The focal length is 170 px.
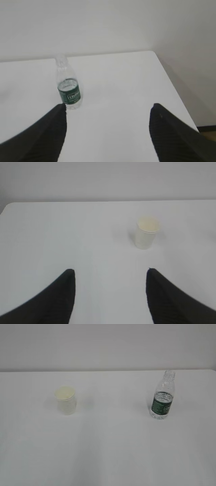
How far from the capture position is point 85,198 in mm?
752

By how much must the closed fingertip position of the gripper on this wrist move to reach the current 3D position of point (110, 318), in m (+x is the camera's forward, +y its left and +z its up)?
(0.260, -0.002, -0.153)

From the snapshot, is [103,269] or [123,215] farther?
[123,215]

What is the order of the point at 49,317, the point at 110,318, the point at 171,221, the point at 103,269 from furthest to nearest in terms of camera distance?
the point at 171,221 > the point at 103,269 > the point at 110,318 > the point at 49,317

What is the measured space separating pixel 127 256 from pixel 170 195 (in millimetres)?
418

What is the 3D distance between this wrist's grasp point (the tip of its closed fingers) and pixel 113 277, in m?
0.347

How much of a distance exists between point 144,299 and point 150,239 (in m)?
0.178

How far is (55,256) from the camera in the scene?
19.80 inches

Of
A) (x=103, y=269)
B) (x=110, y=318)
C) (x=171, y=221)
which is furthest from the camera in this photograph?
(x=171, y=221)

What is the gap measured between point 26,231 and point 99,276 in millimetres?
315

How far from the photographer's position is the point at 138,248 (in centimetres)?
54.3

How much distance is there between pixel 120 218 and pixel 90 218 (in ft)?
0.378

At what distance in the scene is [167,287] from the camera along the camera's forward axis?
0.297ft

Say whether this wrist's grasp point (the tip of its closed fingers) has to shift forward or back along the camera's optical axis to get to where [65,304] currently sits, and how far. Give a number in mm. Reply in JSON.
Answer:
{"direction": "back", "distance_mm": 24}

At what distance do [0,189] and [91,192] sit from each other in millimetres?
377

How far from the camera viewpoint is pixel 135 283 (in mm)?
448

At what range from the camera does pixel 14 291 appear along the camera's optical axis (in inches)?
16.54

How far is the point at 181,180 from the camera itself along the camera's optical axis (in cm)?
71.1

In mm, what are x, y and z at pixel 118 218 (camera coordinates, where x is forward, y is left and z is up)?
(649, -42, 73)

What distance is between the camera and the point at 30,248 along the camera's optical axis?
1.716 feet

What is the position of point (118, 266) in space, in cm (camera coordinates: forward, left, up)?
(48.7, -3.0, -8.4)

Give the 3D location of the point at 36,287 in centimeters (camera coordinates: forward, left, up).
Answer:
(43.0, 18.3, -12.8)

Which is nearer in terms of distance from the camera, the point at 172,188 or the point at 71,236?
the point at 71,236

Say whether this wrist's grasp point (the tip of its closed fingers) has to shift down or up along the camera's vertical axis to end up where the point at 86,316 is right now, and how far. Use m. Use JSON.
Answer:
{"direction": "down", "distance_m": 0.148}

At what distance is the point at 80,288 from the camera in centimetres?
43.2

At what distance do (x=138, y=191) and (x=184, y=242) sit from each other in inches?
12.01

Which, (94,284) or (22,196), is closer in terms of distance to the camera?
(94,284)
